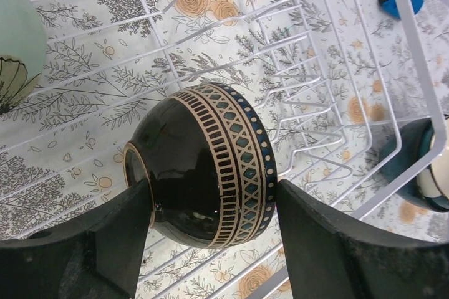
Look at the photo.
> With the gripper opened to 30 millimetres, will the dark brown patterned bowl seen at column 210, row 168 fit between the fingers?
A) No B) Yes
A) No
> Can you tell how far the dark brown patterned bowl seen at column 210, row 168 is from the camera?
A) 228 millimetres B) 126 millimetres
B) 126 millimetres
